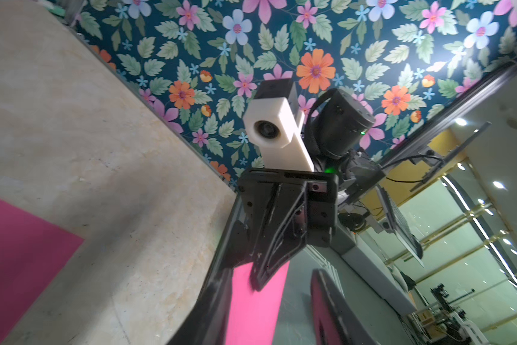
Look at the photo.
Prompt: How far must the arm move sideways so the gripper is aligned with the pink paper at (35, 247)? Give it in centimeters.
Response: Left 29.0 cm.

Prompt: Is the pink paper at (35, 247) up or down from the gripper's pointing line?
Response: Down.

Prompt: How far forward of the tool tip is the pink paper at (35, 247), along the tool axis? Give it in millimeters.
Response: Around 114 mm.

